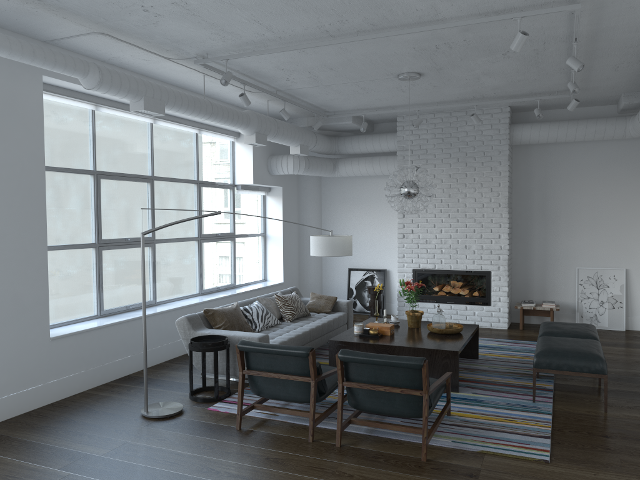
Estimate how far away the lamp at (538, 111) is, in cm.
713.5
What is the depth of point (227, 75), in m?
5.172
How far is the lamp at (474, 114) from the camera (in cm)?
745.6
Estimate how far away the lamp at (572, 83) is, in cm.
571.7
